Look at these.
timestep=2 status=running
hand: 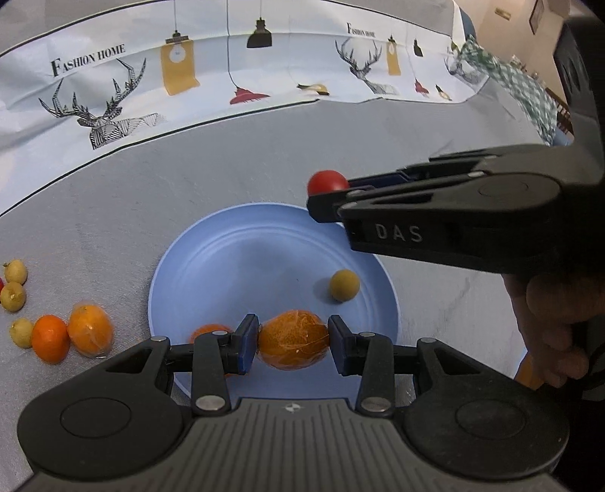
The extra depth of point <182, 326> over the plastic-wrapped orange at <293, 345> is 7cm.
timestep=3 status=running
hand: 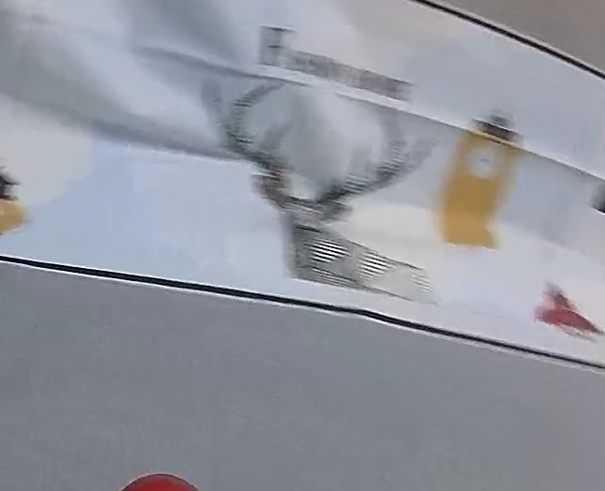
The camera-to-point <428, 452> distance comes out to 39cm.
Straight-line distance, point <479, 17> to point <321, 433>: 37cm.
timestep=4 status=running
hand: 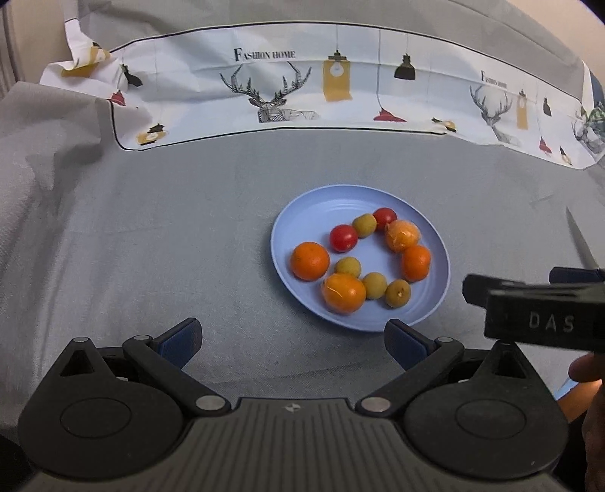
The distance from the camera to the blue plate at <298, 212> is 33cm.
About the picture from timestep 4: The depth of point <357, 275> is 28cm.
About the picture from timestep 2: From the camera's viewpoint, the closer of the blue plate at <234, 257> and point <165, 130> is the blue plate at <234, 257>.
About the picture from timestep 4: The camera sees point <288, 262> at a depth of 29cm.
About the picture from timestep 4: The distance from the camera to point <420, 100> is 57cm.
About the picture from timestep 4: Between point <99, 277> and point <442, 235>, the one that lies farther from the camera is point <442, 235>.
